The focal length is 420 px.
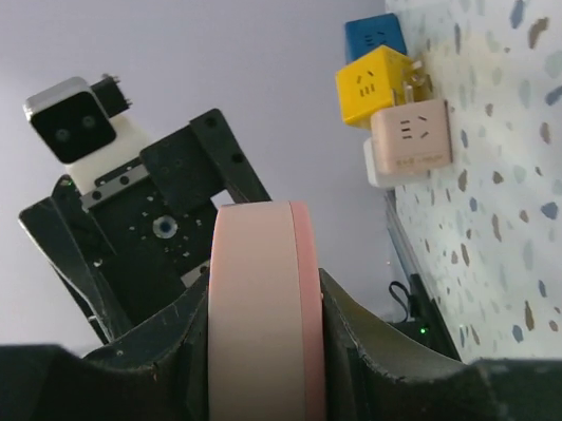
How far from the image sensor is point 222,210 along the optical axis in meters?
0.129

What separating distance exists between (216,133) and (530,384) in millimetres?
247

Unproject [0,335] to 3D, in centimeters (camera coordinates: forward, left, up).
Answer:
(90.2, 63.2, -28.0)

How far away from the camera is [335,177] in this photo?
2.310 feet

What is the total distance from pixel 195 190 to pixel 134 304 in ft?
0.270

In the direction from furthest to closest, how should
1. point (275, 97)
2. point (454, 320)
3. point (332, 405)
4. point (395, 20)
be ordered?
point (275, 97) → point (395, 20) → point (454, 320) → point (332, 405)

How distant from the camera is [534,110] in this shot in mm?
217

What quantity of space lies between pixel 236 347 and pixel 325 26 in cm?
56.6

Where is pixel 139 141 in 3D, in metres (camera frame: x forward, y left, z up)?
(0.281, 0.096, 0.046)

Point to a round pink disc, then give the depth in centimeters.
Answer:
(263, 328), 10.0 centimeters

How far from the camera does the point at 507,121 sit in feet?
0.817

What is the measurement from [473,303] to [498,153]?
151mm

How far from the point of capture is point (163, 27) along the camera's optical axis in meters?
0.582

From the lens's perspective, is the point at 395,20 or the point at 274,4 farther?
the point at 274,4

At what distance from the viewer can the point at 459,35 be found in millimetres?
303

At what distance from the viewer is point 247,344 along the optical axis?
3.88 inches

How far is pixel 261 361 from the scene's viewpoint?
0.097m

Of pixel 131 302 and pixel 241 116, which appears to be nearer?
pixel 131 302
